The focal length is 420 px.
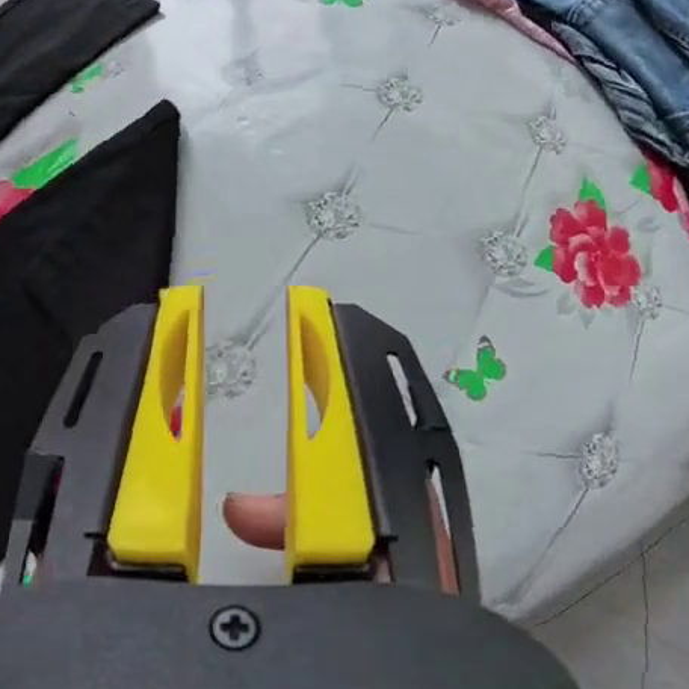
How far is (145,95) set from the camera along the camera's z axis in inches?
10.30

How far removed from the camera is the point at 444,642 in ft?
0.165

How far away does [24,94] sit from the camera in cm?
24.9

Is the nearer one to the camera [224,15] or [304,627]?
[304,627]

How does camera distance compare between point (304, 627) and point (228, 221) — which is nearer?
point (304, 627)

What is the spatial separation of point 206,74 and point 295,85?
0.233 feet

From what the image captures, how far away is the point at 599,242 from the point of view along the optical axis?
0.912ft

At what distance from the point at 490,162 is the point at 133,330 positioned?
27.2 centimetres

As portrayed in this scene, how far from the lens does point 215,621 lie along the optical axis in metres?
0.047

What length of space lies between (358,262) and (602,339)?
171 millimetres

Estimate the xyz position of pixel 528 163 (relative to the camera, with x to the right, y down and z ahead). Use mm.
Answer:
(138, -122, 282)

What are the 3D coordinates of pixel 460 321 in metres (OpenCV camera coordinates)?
(0.069, -0.013, 0.254)

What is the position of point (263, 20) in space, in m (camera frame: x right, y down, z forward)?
(-0.051, -0.268, 0.284)

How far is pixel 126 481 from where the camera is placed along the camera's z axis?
0.209 ft

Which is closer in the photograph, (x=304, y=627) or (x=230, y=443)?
(x=304, y=627)

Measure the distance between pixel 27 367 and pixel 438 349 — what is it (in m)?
0.258

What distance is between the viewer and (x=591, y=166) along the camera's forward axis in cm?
29.0

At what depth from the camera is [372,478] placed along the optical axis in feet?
0.245

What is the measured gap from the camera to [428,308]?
253 mm

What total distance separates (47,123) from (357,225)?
0.263m

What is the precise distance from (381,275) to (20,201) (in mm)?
265
